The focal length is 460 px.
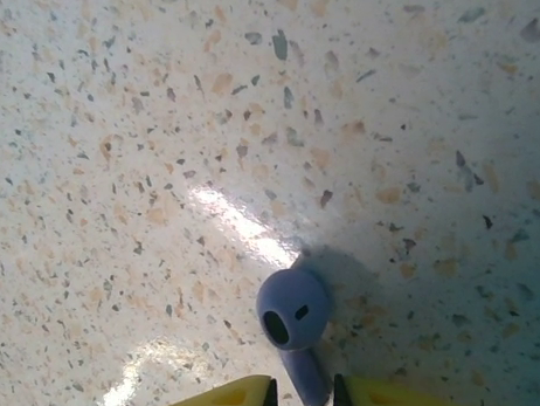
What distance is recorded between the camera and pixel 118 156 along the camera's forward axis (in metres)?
0.11

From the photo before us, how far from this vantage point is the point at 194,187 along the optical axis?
10.3 centimetres

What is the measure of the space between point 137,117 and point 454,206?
71mm

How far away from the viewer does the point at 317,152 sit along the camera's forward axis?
87mm

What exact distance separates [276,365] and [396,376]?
28mm

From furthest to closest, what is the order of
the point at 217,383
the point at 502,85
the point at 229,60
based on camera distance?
the point at 217,383, the point at 229,60, the point at 502,85

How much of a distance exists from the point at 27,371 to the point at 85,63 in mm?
105

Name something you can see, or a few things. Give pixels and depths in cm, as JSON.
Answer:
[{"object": "table", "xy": [449, 117], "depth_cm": 7.4}]

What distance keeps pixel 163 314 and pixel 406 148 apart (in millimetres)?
74

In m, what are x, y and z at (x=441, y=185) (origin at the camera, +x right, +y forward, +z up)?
(0.029, 0.077, 0.003)

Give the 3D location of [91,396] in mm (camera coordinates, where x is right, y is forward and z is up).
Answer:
(-54, 139, -59)

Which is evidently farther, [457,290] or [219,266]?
[219,266]

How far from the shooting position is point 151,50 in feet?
0.33

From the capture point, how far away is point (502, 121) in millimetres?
71

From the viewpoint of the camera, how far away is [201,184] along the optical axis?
0.10 m

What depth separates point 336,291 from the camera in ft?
0.30

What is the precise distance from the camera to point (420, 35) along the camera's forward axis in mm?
74
